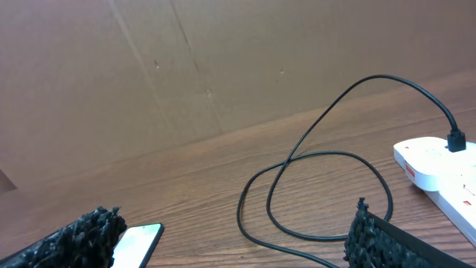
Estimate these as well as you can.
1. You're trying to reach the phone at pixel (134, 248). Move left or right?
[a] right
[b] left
[b] left
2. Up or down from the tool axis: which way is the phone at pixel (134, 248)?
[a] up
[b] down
[b] down
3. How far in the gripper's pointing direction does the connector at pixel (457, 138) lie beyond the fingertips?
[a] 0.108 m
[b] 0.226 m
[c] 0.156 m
[c] 0.156 m
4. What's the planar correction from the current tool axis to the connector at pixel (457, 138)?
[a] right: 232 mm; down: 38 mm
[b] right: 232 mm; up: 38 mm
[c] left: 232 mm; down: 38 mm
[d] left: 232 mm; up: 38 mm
[a] right: 232 mm; down: 38 mm
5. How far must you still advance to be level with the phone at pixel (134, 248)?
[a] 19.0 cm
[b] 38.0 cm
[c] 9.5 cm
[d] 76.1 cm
[a] 19.0 cm
